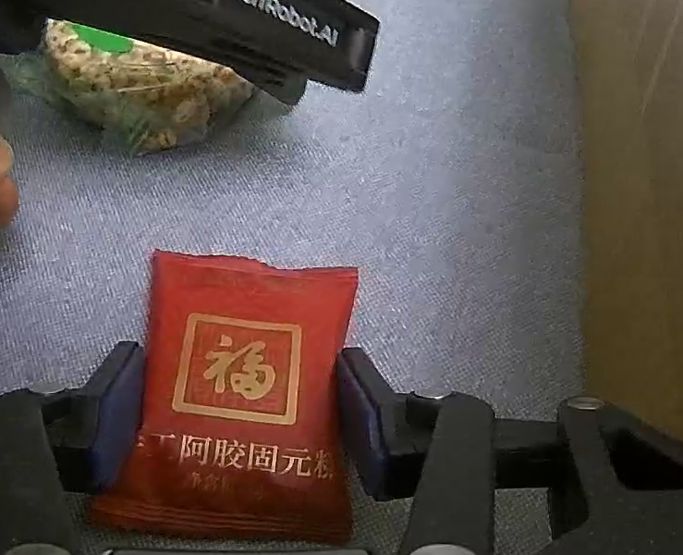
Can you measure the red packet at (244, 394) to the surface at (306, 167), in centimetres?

About 11.1cm

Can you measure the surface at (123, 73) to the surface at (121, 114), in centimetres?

About 1.3cm

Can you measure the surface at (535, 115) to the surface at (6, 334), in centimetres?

About 19.9cm

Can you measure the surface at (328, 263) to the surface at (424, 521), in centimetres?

About 13.6cm

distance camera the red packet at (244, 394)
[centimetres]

About 13.1cm

